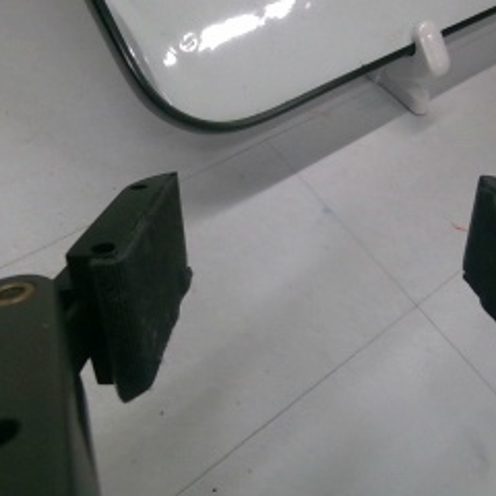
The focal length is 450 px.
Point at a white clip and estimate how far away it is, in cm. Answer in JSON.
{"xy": [404, 77], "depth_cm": 20.1}
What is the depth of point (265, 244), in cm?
16.6
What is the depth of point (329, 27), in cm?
16.6
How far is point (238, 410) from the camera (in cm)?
13.5
